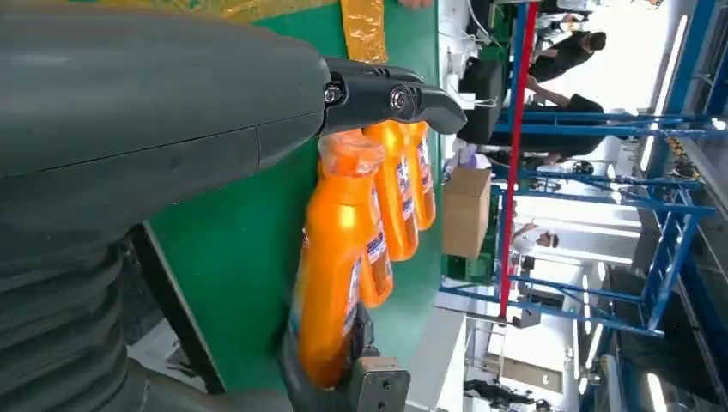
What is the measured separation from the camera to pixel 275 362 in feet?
1.381
